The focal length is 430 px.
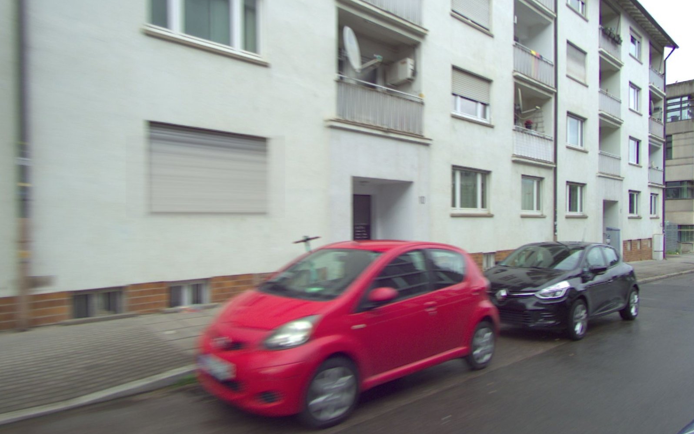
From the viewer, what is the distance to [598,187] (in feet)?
64.7

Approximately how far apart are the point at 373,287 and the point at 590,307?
11.9 ft

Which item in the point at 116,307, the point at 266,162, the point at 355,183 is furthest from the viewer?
the point at 355,183

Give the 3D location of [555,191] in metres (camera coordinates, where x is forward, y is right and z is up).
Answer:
(16.73, 7.93, 0.94)

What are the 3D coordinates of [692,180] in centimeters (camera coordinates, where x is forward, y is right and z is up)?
(4353, 3397, 338)

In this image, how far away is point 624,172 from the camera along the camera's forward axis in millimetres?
21897

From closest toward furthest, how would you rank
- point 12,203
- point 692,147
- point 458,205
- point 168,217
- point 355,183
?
point 12,203 < point 168,217 < point 355,183 < point 458,205 < point 692,147

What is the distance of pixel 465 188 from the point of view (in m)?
13.5

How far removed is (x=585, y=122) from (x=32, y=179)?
20148 mm

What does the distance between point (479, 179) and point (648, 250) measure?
1730cm

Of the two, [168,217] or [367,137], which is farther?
[367,137]

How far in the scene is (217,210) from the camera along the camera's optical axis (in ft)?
24.9

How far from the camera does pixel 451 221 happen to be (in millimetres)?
12335

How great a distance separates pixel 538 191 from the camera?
1616 cm

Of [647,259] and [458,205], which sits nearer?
[458,205]

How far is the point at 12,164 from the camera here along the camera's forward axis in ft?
18.7

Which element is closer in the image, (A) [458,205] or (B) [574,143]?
(A) [458,205]

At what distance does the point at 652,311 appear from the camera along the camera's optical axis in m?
8.84

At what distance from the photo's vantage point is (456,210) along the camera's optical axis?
1270cm

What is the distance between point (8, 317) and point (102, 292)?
1180 millimetres

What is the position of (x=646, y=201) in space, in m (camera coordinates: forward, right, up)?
(24.48, 16.65, 0.82)

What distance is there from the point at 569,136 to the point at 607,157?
4026 mm

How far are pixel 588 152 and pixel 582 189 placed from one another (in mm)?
1566
